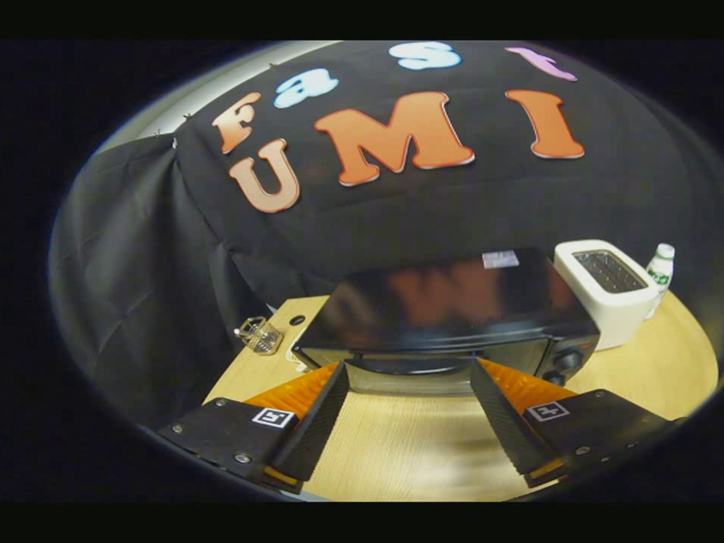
measured depth of the wooden table @ (406,452):
11 inches
depth of the spot at pixel (338,308):
15 inches
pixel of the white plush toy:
not in the image
